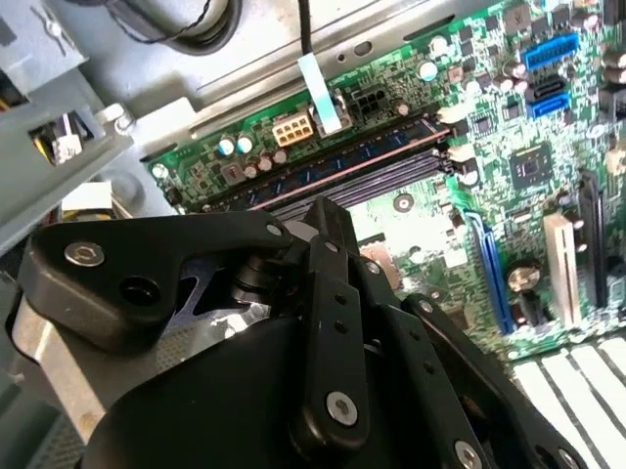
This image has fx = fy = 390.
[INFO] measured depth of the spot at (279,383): 7.1 cm
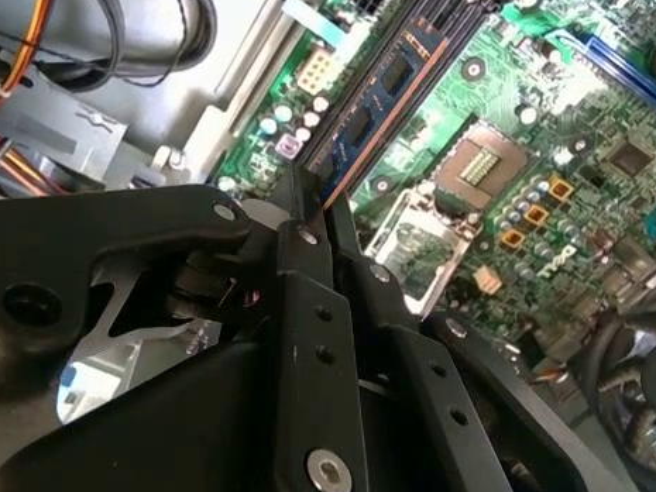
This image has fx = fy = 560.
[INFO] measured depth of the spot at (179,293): 10.5 cm
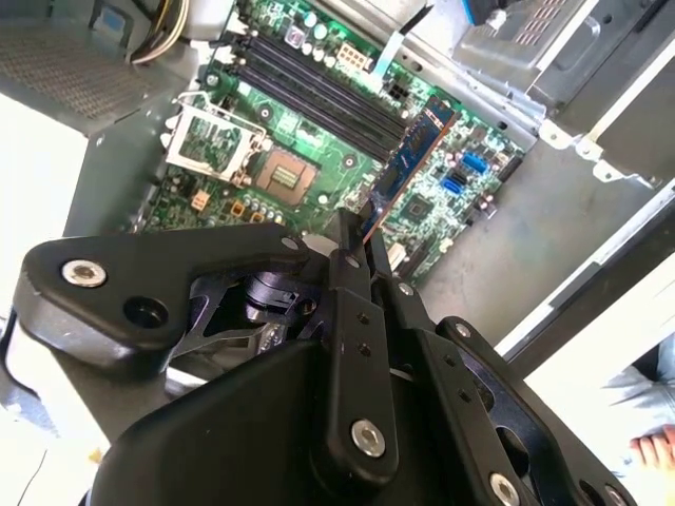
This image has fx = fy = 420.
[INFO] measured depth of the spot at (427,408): 8.1 cm
